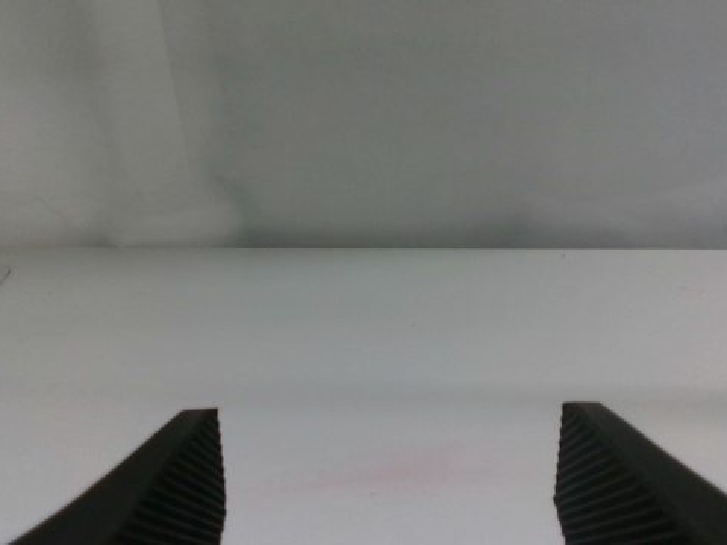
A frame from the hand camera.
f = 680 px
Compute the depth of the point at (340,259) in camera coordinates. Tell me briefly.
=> The distance between the lens and the point at (340,259) is 622 mm.
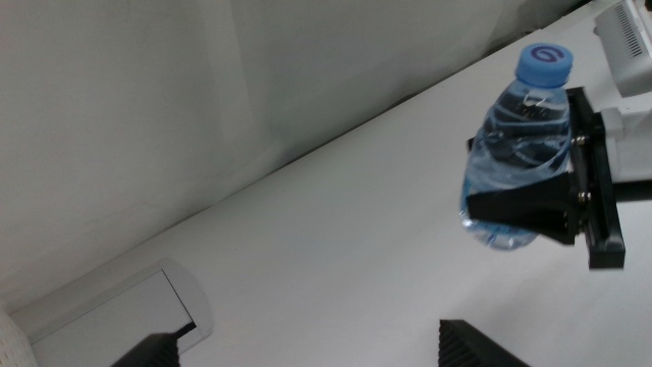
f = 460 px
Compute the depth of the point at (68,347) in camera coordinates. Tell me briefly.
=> The distance between the lens and the point at (68,347) is 461 mm.
